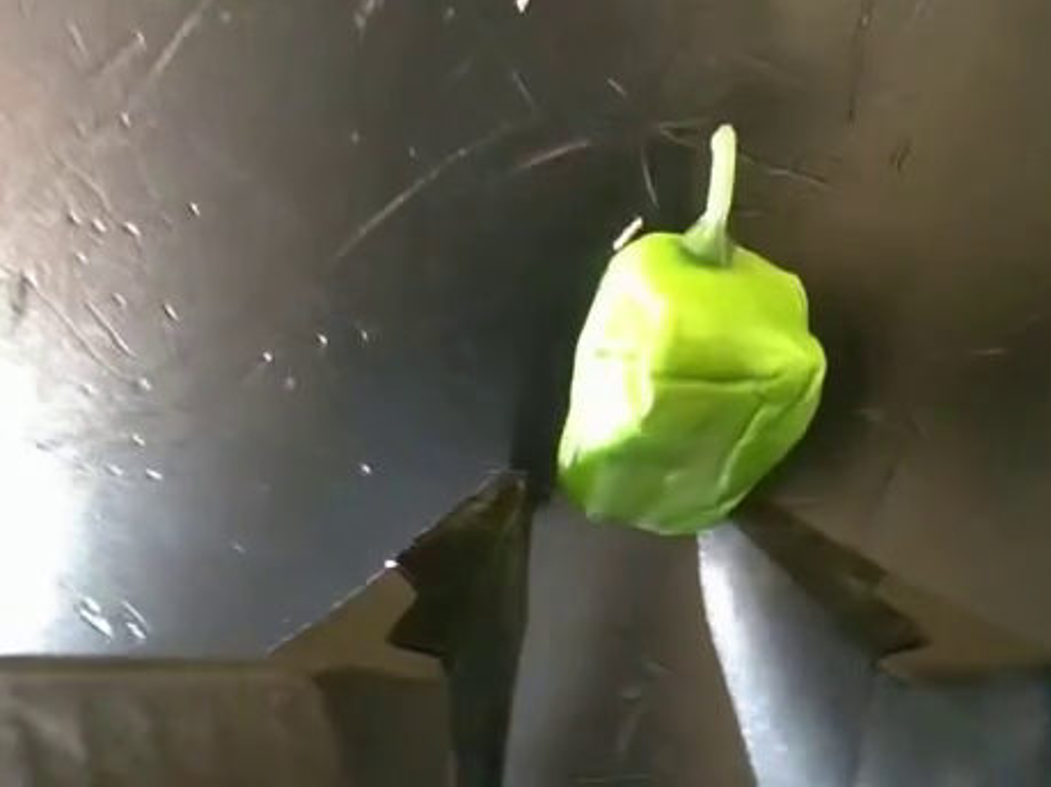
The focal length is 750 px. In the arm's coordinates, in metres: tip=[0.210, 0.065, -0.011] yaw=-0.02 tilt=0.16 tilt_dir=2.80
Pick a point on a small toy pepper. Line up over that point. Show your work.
Small toy pepper: at (690, 392)
Going straight down, the gripper lands at: (624, 497)
Offset right in the picture ≈ 0.008 m
Offset up in the picture ≈ 0.026 m
Picture right, in the arm's axes = (cos(yaw), sin(yaw)) = (cos(-0.02), sin(-0.02)) = (1.000, -0.020)
Picture up, in the arm's axes = (-sin(yaw), cos(yaw)) = (0.020, 1.000)
Move = offset right × picture right + offset up × picture up = 0.008 × (1.000, -0.020) + 0.026 × (0.020, 1.000) = (0.009, 0.026) m
Goal = tip + move = (0.210, 0.065) + (0.009, 0.026) = (0.219, 0.091) m
Distance to move = √(0.009² + 0.026²) = 0.028 m
Already lined up (within 0.02 m)? 0.028 ≥ 0.02, so no
